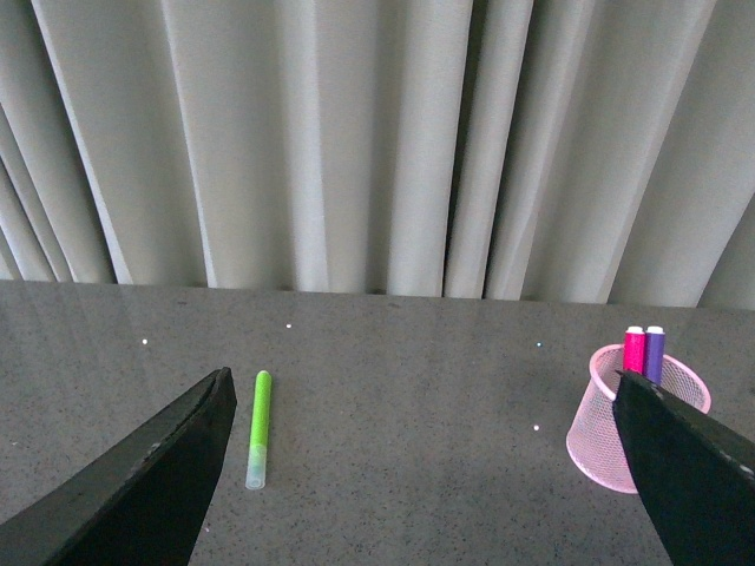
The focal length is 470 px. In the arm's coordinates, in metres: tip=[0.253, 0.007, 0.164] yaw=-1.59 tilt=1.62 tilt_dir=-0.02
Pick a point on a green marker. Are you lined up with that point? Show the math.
Green marker: pixel (257, 427)
Going straight down, the gripper lands: below the image
Error right in the image ≈ -0.112 m
Error up in the image ≈ 0.248 m
Image right, in the arm's axes = (cos(yaw), sin(yaw)) = (cos(-1.59), sin(-1.59)) = (-0.019, -1.000)
Image up, in the arm's axes = (-sin(yaw), cos(yaw)) = (1.000, -0.019)
Move = error right × image right + error up × image up = -0.112 × (-0.019, -1.000) + 0.248 × (1.000, -0.019) = (0.250, 0.107) m
Goal = tip + move = (0.253, 0.007) + (0.250, 0.107) = (0.503, 0.114) m
Distance to move = √(0.250² + 0.107²) = 0.272 m
Lined up (within 0.02 m)? 0.272 ≥ 0.02, so no
